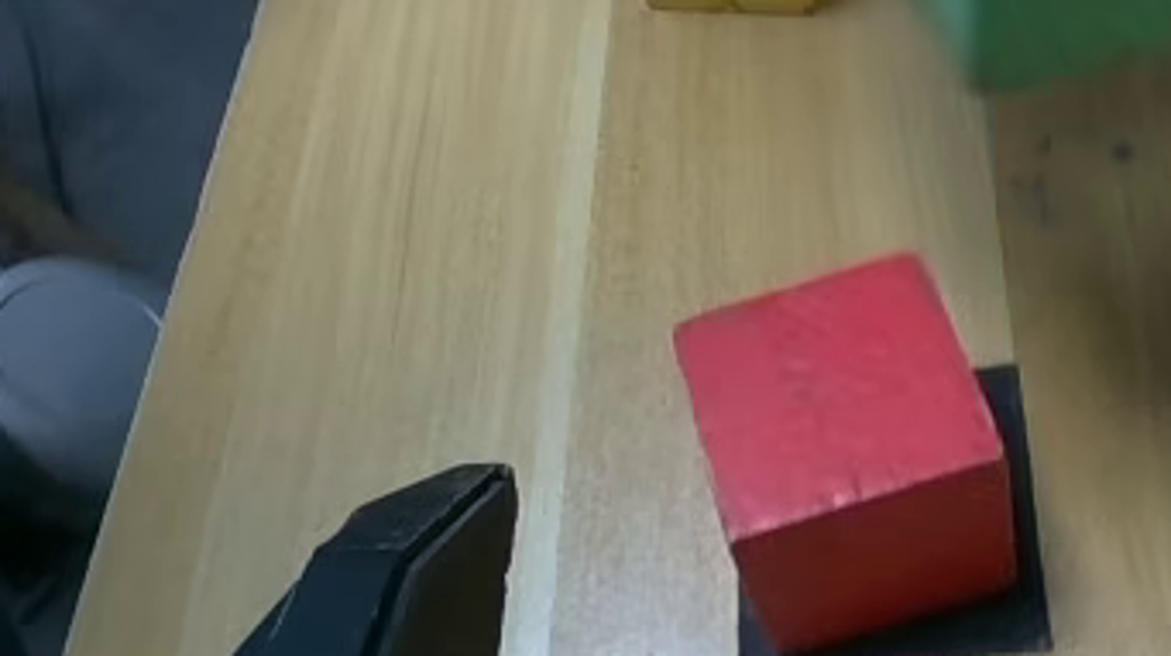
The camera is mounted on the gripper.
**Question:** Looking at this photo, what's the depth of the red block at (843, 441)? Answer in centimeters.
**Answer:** Roughly 18.9 cm

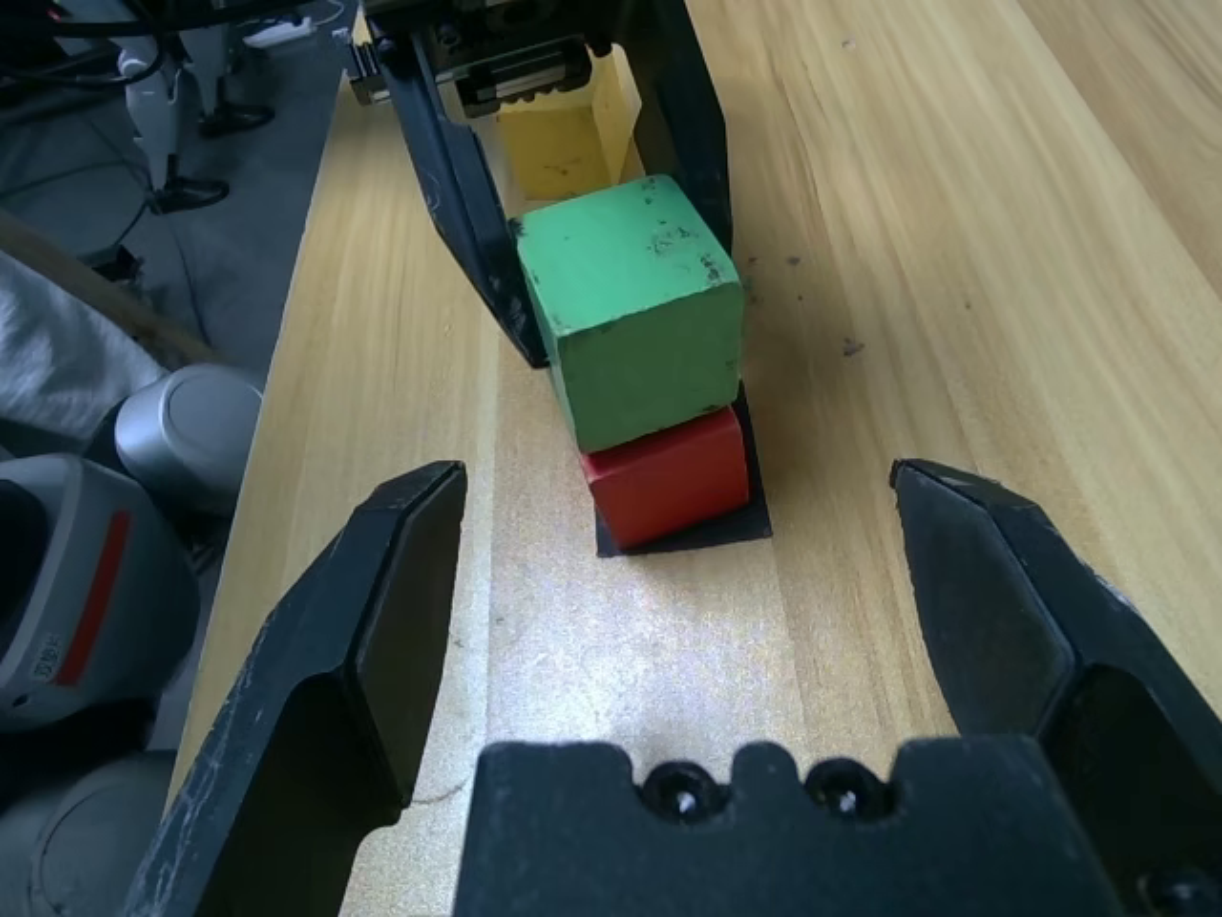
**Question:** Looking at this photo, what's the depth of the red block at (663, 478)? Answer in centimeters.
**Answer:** Roughly 18.9 cm

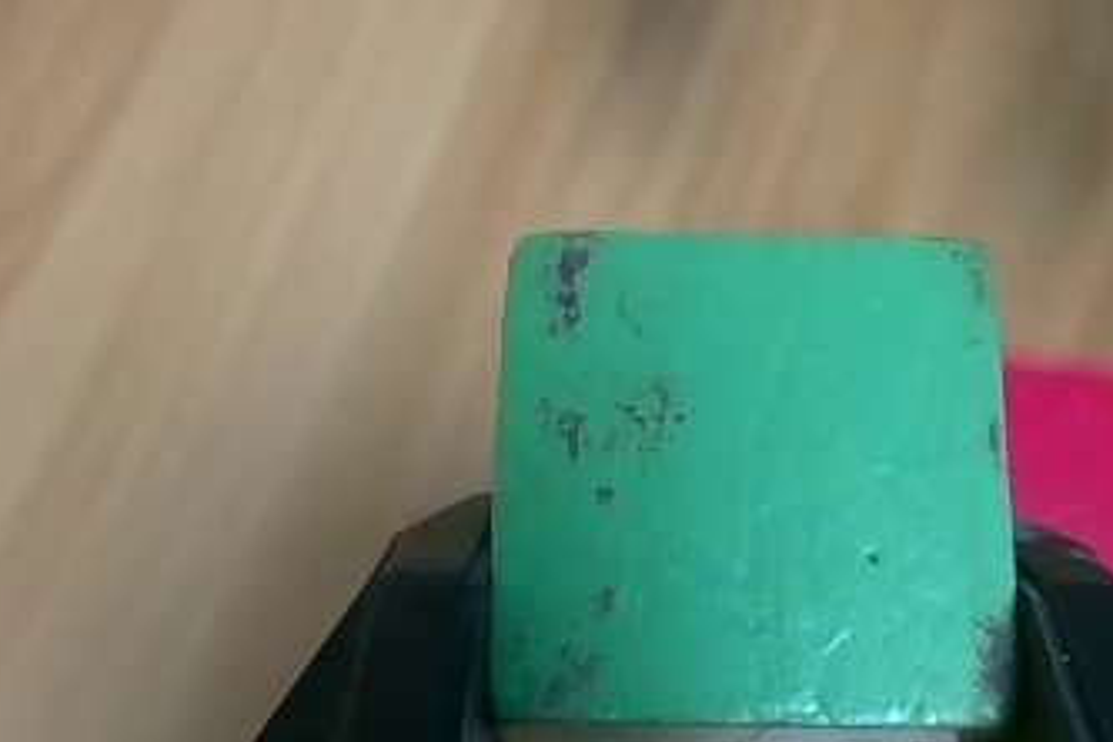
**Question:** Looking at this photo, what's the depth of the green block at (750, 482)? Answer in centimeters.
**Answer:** Roughly 10.1 cm

